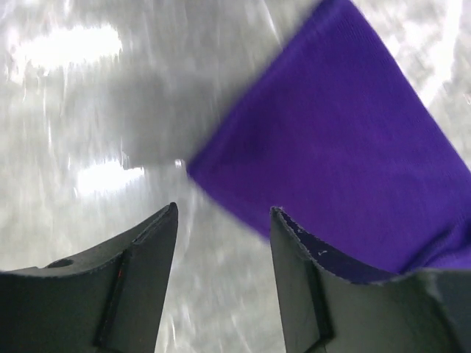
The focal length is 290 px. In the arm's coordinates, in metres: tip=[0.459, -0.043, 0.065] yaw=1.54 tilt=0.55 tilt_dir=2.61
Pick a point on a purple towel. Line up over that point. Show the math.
Purple towel: pixel (333, 141)
Going straight down, the gripper lands at: (205, 176)
Offset right in the image ≈ 0.092 m
Offset up in the image ≈ 0.018 m
Image right, in the arm's axes = (cos(yaw), sin(yaw)) = (cos(1.54), sin(1.54)) = (0.031, 1.000)
Image up, in the arm's axes = (-sin(yaw), cos(yaw)) = (-1.000, 0.031)
Move = offset right * image right + offset up * image up = 0.092 * (0.031, 1.000) + 0.018 * (-1.000, 0.031) = (-0.015, 0.093) m
New position = tip + move = (0.459, -0.043) + (-0.015, 0.093) = (0.444, 0.050) m
Distance to move = sqrt((-0.015)^2 + 0.093^2) = 0.094 m
Lined up before the move (within 0.02 m)? 0.094 >= 0.02, so no
